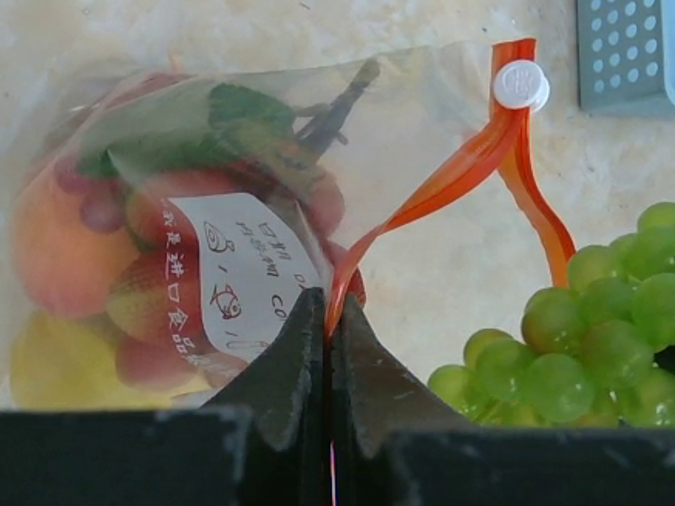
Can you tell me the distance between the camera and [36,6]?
12.43 inches

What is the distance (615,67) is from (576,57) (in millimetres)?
44

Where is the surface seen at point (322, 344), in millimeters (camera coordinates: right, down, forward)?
(-3, 17, 111)

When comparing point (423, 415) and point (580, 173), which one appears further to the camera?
point (580, 173)

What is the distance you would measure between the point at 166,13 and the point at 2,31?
0.286ft

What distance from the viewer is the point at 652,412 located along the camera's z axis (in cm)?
16.0

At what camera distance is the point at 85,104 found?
32.6 cm

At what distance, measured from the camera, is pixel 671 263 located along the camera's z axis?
18.0cm

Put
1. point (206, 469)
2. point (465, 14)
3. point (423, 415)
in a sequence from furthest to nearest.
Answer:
point (465, 14)
point (423, 415)
point (206, 469)

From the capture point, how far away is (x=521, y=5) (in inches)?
16.87

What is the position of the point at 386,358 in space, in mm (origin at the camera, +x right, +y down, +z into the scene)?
(8, 18, 103)

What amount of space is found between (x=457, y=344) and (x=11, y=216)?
0.937 ft

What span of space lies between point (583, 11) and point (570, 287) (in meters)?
0.33

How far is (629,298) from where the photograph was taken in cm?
17.1

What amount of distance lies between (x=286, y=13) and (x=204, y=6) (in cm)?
5.0

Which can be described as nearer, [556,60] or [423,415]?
[423,415]

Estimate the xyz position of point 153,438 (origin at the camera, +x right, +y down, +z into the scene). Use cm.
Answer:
(-1.0, 1.0, 3.4)

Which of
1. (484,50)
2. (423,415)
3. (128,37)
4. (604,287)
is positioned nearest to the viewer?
(423,415)

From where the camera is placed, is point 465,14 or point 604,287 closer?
point 604,287

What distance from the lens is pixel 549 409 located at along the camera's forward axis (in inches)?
6.33

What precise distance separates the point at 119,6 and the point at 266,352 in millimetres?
297

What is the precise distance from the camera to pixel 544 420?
0.538 feet

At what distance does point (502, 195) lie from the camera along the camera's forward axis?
426mm
